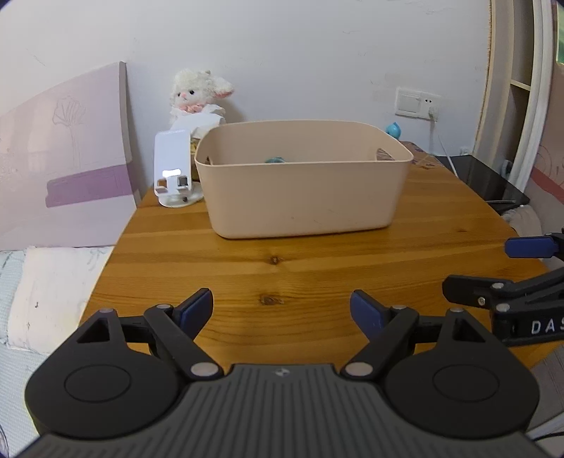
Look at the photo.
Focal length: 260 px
(1) Point to a plush lamb.
Solution: <199, 98>
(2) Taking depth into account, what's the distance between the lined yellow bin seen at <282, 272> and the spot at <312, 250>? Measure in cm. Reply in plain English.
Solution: The camera can't see the lined yellow bin from here.
(3) Is there a beige plastic bin in view?
Solution: yes
(4) Find the wooden table and give the pixel.
Solution: <282, 274>
